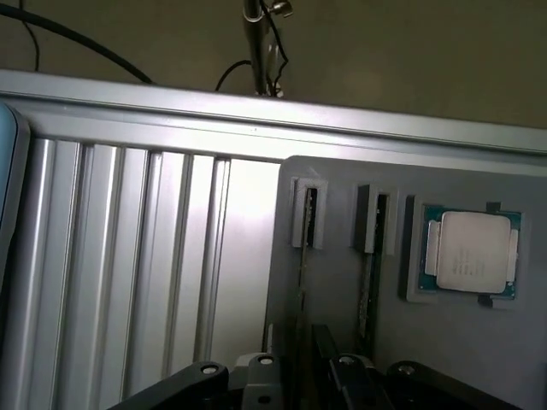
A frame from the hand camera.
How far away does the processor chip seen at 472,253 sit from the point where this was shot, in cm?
I'd say 17.7 centimeters.

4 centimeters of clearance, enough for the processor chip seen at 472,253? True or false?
false

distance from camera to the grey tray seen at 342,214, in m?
Maybe 0.190 meters.

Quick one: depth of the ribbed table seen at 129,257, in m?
0.197 meters.

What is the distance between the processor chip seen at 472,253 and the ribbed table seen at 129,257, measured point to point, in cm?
Straight line: 19.2 centimeters.

